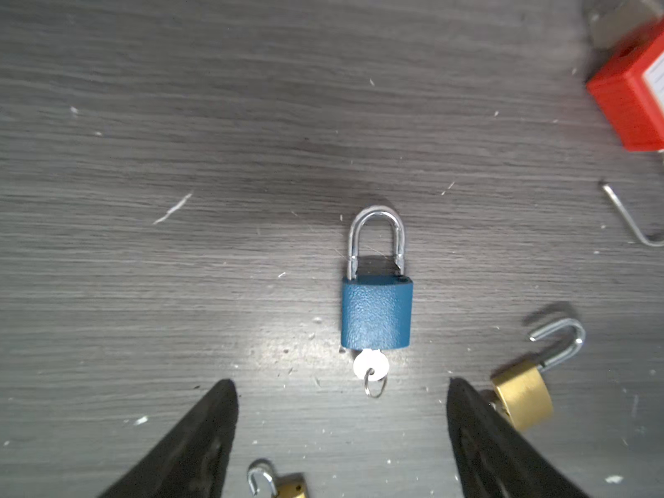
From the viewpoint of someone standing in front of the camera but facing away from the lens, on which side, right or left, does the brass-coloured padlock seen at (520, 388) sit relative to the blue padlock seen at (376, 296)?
Right
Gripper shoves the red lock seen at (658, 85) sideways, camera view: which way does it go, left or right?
Right
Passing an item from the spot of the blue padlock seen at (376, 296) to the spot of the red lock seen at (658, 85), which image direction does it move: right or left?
Right
